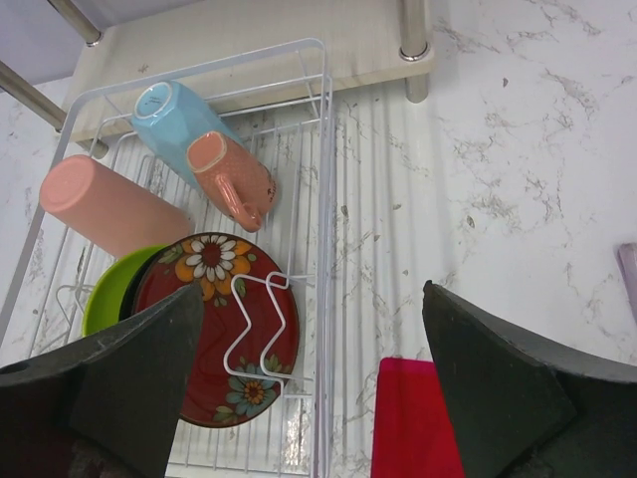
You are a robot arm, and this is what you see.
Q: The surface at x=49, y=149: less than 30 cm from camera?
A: No.
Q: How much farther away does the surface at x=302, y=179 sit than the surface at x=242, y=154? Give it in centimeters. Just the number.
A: 8.6
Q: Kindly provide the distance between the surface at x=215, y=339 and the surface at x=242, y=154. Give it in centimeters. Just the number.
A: 17.0
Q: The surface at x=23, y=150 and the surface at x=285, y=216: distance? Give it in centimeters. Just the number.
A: 50.7
